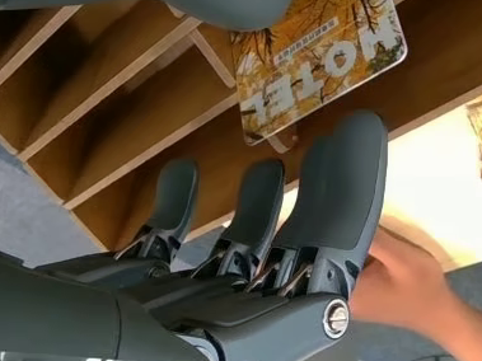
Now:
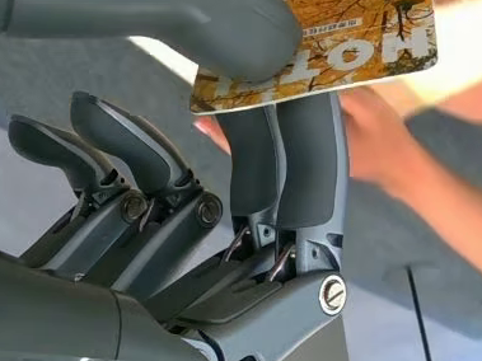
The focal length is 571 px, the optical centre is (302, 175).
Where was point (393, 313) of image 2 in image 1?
out of view
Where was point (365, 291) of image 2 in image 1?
out of view
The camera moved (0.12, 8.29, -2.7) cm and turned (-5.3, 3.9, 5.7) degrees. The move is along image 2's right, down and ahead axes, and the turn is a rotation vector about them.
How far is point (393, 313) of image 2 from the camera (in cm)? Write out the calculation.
In image 1: out of view, so can't triangulate
Depth by eye ~ 285.1 cm
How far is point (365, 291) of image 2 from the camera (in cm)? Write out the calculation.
In image 1: out of view, so can't triangulate
Depth by eye ~ 263.9 cm
